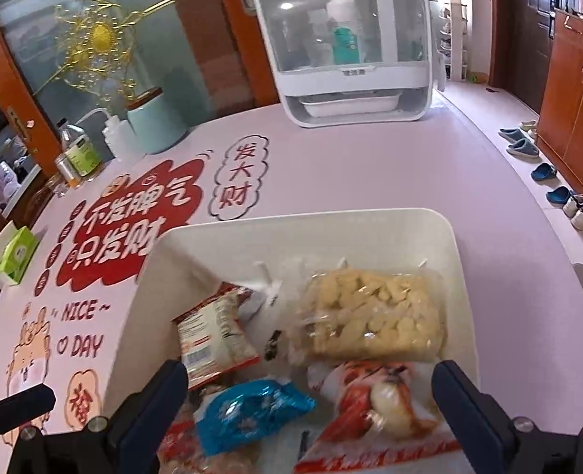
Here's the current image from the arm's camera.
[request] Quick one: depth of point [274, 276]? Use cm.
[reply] 27.1cm.
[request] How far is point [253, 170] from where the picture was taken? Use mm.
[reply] 427mm.
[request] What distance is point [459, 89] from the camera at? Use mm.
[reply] 2099mm.
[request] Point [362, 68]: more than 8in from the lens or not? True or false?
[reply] True.
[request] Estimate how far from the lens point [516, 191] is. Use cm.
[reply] 29.2cm.
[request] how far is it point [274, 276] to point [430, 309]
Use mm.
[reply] 148mm.
